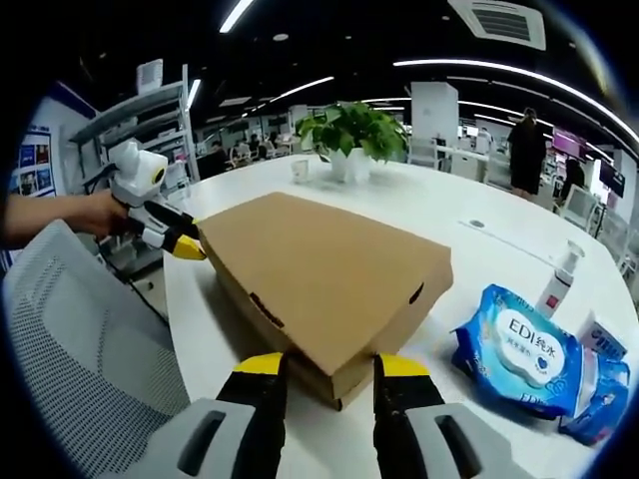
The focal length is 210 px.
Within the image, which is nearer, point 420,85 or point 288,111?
point 420,85

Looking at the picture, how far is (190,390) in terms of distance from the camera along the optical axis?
0.488 ft

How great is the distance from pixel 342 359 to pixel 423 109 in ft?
19.277

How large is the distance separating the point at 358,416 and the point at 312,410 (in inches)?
1.57

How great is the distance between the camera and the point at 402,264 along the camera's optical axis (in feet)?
0.478

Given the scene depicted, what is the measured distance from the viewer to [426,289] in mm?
138

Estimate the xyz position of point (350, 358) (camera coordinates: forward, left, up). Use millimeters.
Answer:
(94, -10, -50)

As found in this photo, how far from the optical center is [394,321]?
0.114m

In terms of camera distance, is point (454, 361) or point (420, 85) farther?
point (420, 85)

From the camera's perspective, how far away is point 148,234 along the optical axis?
19.3cm

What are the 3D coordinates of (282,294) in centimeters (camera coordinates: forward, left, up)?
(13.1, 3.0, -2.4)

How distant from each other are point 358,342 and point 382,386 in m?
0.028

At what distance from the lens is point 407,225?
417 mm

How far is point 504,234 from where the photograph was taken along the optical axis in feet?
1.222

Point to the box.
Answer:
[324, 274]

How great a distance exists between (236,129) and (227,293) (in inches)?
262.50

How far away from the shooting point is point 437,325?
0.209 meters

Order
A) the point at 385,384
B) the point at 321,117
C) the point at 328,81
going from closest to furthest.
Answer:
1. the point at 385,384
2. the point at 321,117
3. the point at 328,81
